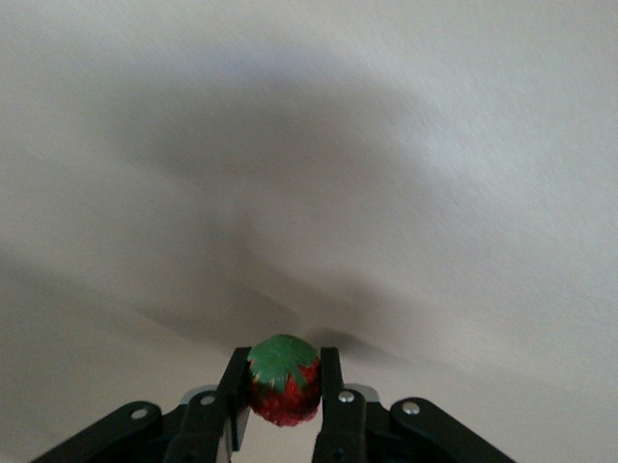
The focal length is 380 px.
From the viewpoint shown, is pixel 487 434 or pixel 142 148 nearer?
pixel 142 148

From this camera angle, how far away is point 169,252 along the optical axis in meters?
0.171

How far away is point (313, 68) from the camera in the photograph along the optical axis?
0.145 metres

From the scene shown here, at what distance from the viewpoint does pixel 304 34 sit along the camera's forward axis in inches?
5.58

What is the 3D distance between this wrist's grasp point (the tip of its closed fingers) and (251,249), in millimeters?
55

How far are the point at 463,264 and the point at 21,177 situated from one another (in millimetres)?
198

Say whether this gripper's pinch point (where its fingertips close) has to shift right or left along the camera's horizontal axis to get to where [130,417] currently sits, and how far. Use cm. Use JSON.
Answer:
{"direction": "left", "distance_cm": 4.1}

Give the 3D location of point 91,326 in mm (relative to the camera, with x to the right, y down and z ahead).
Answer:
(-109, 46, 184)

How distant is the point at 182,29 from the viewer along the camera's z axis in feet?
0.473

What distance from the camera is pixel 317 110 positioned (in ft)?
0.489

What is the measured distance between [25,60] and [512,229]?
212 mm

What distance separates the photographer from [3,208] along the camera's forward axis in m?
0.168

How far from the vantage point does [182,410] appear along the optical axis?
12.0 centimetres

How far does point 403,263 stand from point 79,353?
166mm

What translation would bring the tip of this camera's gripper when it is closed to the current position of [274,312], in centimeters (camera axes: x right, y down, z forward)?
(-0.6, -2.3, 1.1)

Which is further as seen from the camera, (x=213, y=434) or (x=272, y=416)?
(x=272, y=416)

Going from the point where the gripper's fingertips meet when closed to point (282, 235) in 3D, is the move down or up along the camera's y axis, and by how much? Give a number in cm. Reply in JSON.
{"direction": "up", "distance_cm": 5.8}

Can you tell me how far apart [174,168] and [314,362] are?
9.9 centimetres

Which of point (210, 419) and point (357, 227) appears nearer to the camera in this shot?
point (210, 419)

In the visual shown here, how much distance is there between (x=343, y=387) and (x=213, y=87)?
0.124 meters

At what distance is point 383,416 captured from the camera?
0.114 metres

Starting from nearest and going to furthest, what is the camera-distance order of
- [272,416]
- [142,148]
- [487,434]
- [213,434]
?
[213,434]
[272,416]
[142,148]
[487,434]

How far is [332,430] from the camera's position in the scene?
9.6cm

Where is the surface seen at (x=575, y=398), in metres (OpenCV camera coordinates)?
(0.125, 0.079, 0.176)

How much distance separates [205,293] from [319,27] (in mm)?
124

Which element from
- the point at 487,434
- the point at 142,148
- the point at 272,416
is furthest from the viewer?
the point at 487,434

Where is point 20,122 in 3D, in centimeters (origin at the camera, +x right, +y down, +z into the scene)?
(-12.4, -4.7, 15.7)
